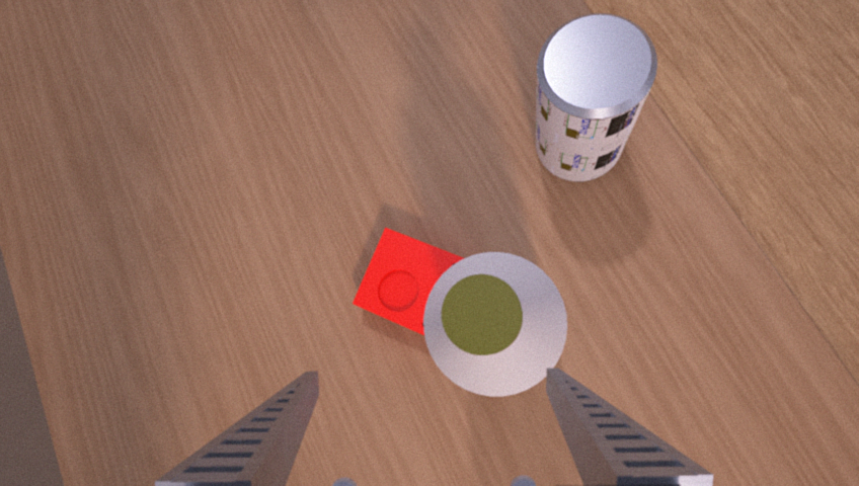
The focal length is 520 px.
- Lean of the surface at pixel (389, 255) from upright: 90°
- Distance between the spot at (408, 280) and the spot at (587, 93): 184 mm
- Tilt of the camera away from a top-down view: 16°
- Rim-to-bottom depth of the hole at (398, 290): 4 mm
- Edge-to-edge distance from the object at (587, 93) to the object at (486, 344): 90 mm
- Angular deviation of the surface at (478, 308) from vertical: 90°
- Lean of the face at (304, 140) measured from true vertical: 90°
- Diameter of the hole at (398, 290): 32 mm
